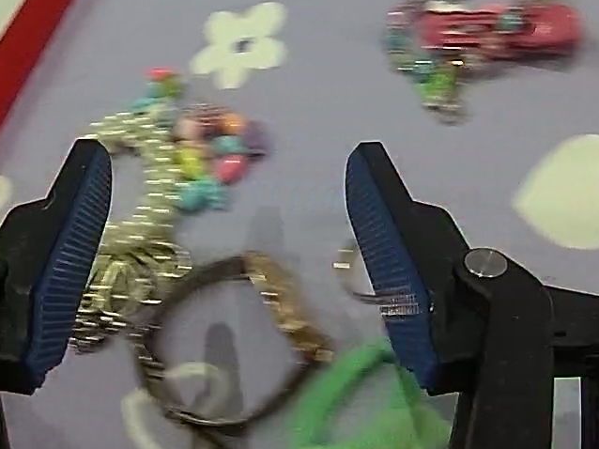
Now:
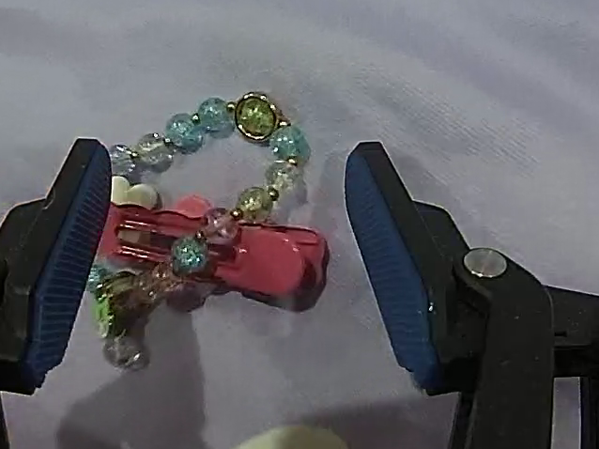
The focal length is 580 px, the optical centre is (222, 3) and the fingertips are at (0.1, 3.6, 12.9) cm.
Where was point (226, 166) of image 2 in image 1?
out of view
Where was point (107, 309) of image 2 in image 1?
[440, 82]
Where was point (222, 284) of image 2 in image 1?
[517, 54]
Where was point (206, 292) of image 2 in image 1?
[502, 67]
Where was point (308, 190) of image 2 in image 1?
out of view
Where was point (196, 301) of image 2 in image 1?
[496, 73]
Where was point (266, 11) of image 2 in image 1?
out of view
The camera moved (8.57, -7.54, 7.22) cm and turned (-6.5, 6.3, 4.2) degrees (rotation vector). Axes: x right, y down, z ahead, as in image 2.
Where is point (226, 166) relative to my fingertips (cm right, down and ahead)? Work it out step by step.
Match in image 1: out of view, so can't triangulate
Depth by eye ≈ 13.9 cm
Right of the camera = (x - centre x) · depth / focal length = (226 - 222) · 13.9 / 580 = 0.1 cm
Down from the camera = (y - centre y) · depth / focal length = (166 - 3) · 13.9 / 580 = 3.9 cm
From the fingertips = (right, down, depth) - fingertips = (0.1, 3.9, 13.9) - (0.1, 3.6, 12.9) = (0.0, 0.3, 1.0) cm
Between the fingers? maybe
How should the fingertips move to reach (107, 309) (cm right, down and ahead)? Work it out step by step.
Match in image 1: (440, 82)
Lens distortion: too large to triangulate
Depth by eye ≈ 12.9 cm
Right of the camera ≈ -2.9 cm
Down from the camera ≈ 7.7 cm
From the fingertips = (right, down, depth) - fingertips = (-2.9, 7.7, 12.9) - (0.1, 3.6, 12.9) = (-3.0, 4.1, 0.0) cm
Between the fingers? no
